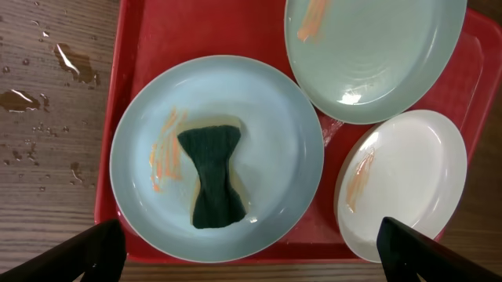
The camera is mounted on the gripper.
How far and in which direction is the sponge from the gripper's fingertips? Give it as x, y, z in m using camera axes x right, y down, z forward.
(-0.033, -0.037, 0.108)
